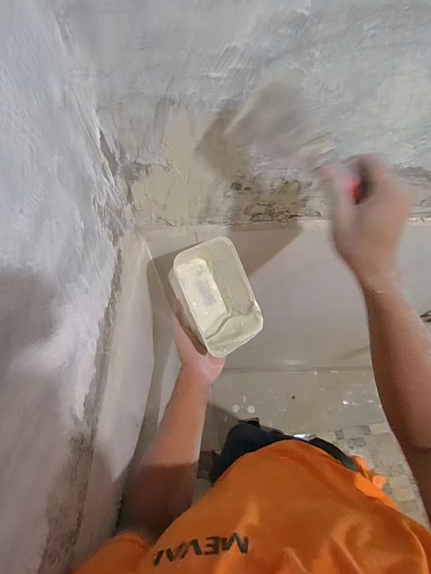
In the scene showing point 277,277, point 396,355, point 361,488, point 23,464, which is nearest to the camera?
point 23,464

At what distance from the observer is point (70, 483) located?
29.1 cm

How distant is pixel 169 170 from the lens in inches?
15.57

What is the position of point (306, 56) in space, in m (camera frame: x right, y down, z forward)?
(0.088, -0.223, 0.284)

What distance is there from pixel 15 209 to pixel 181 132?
0.22 metres

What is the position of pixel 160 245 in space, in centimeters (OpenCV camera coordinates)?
(-9.7, -7.4, 51.8)

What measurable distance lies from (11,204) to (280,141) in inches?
10.34

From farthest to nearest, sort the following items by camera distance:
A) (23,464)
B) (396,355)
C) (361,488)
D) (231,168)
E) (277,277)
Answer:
(277,277) > (361,488) > (231,168) > (396,355) > (23,464)

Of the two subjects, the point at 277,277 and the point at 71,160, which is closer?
the point at 71,160

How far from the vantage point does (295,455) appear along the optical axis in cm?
47.7

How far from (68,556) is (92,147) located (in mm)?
424

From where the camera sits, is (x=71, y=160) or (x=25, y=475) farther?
(x=71, y=160)

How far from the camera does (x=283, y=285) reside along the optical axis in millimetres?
1698

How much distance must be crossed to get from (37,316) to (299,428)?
1.42m

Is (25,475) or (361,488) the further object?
(361,488)

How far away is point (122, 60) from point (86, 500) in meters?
0.46

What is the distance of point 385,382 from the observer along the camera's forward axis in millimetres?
377

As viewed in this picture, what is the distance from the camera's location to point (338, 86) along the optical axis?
31.0 cm

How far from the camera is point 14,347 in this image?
20.7 centimetres

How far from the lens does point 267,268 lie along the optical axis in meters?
1.70

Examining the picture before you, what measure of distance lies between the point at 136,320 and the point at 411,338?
38.4cm

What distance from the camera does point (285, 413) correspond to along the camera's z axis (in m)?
1.38

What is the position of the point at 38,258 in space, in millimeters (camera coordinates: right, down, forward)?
(-141, -23, 234)
